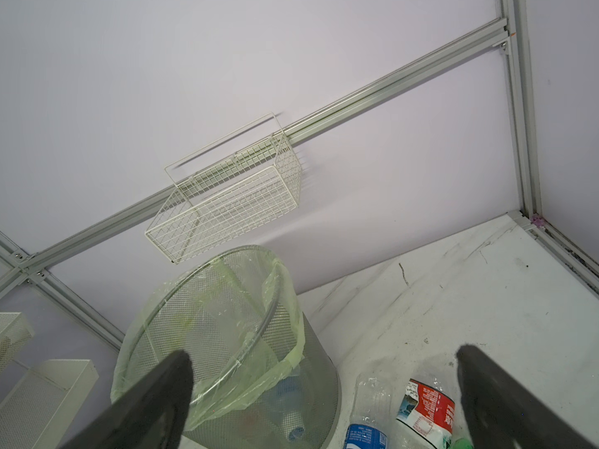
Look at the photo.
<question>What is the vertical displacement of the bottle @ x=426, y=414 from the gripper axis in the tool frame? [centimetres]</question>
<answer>Estimate: 34.9 centimeters down.</answer>
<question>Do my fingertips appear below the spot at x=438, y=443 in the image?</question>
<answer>No.</answer>
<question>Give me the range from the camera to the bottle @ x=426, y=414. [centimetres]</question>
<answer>The bottle @ x=426, y=414 sits about 40.6 centimeters away.</answer>
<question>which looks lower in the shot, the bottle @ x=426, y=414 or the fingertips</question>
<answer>The bottle @ x=426, y=414 is lower in the shot.</answer>
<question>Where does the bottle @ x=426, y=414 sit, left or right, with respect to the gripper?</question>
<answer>Right, that's it.</answer>
